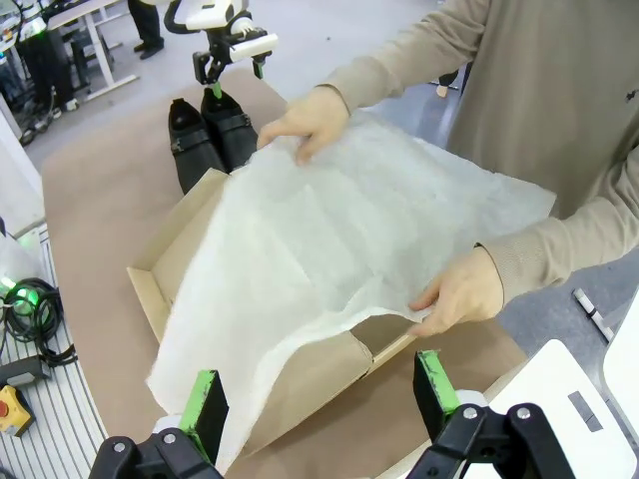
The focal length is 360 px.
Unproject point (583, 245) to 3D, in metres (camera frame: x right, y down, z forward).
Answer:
(0.289, -0.005, 0.316)

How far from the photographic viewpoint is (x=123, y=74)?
220.3 cm

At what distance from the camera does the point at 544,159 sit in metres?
0.420

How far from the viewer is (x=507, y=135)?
0.454 metres

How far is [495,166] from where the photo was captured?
49.7cm

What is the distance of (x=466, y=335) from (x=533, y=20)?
0.449m

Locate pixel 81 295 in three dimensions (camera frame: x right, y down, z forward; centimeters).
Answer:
(-42.0, 8.1, 56.2)

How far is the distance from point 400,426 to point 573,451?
241 mm

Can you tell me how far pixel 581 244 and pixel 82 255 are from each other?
2.592 feet

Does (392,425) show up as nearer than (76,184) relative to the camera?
Yes

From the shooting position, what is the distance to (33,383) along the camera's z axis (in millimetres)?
583

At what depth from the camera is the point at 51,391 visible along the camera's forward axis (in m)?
0.575

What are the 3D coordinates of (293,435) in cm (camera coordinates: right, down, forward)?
(-2.7, 23.7, 42.6)

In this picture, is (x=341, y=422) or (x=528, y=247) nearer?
(x=528, y=247)

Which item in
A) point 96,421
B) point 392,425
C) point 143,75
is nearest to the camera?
point 392,425

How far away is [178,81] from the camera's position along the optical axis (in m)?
2.022

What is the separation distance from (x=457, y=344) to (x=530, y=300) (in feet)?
3.418

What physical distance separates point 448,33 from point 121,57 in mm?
2905

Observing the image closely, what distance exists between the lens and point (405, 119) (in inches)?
74.77

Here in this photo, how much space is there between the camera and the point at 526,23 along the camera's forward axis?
0.342 m

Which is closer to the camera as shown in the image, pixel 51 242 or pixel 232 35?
pixel 232 35

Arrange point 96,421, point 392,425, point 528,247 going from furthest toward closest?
point 96,421, point 392,425, point 528,247

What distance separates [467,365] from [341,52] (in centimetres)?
226.7
